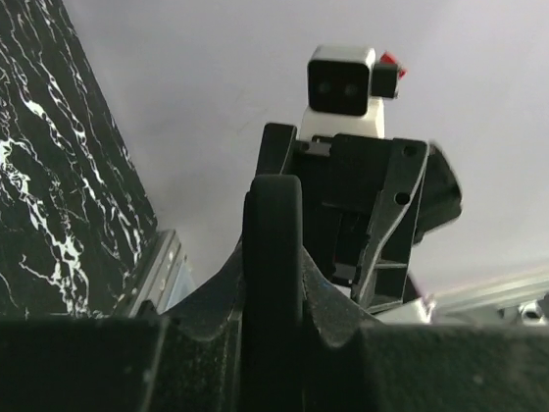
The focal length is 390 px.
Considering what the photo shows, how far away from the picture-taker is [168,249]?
669 mm

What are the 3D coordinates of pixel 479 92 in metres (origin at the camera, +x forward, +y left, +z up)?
(0.590, -0.321, 0.177)

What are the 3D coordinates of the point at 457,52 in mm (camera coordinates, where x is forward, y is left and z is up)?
(562, -272, 228)

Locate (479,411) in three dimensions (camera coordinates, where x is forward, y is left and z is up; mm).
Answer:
(30, -16, -16)

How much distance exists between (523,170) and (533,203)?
0.080 m

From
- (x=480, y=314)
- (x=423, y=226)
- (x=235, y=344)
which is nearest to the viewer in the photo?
(x=235, y=344)

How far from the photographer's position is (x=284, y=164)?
244 mm

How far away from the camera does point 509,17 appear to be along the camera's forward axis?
539 mm

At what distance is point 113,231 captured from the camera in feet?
1.640

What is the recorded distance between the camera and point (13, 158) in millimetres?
350

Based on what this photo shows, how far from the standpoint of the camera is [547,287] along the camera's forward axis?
2.477 ft

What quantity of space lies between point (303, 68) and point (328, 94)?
1.119 feet

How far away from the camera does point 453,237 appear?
2.390ft

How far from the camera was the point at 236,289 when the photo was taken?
96 mm

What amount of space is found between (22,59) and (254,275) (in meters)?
0.440

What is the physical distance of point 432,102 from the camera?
0.598 m

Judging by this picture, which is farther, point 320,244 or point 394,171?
point 320,244

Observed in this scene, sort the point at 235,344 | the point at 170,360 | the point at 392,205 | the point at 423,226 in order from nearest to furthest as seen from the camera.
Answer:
the point at 170,360
the point at 235,344
the point at 392,205
the point at 423,226

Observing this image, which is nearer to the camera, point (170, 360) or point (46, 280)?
point (170, 360)

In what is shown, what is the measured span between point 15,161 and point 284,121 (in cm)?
37.7

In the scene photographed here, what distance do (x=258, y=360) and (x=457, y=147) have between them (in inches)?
25.51

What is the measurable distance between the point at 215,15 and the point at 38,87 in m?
0.260

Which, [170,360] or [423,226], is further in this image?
[423,226]
